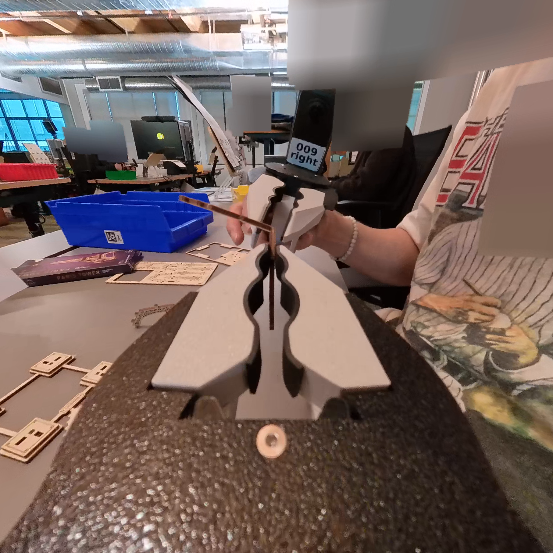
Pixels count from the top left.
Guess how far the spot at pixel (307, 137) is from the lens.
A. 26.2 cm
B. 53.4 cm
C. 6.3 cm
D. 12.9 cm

A.

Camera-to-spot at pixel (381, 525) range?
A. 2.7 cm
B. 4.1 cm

B.

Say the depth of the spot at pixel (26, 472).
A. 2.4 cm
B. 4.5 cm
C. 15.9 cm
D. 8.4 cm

C.

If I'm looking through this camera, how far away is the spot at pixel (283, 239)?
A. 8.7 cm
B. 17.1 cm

B.

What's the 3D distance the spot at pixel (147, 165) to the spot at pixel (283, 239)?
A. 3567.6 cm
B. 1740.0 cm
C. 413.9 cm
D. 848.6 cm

C.

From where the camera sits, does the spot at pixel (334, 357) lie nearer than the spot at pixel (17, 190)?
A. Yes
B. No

A.

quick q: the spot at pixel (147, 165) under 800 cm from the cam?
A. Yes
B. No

A.

